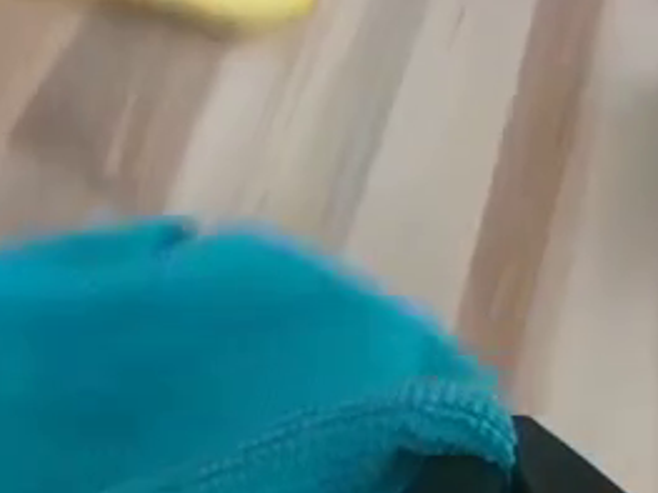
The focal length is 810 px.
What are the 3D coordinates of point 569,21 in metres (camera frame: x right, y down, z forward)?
(0.100, -0.093, 0.337)

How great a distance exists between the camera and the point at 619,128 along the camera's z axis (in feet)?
1.090

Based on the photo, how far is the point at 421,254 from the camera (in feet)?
0.822

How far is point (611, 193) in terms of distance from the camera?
0.314 meters

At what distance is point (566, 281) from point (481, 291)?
43 mm

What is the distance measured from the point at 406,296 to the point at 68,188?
3.87 inches

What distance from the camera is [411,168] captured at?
0.260 meters

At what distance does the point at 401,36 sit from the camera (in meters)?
0.278

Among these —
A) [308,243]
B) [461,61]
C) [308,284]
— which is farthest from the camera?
[461,61]

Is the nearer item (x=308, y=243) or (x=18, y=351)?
(x=18, y=351)

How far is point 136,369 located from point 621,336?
185 mm

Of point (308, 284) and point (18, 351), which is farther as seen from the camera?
point (308, 284)

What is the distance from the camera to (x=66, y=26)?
212 millimetres

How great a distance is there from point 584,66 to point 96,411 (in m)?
0.246

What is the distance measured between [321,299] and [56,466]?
68 mm

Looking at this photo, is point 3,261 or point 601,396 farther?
point 601,396

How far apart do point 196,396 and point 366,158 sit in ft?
0.329

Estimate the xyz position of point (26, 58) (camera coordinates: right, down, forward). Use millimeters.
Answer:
(-71, -44, 203)

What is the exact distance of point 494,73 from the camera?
29.9 cm

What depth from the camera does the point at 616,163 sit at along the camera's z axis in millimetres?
323

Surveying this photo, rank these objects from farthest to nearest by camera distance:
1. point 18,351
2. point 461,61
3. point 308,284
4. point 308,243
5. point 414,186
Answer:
point 461,61 > point 414,186 > point 308,243 > point 308,284 > point 18,351

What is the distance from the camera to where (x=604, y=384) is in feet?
0.905

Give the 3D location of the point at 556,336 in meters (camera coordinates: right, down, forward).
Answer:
(0.078, 0.031, 0.270)
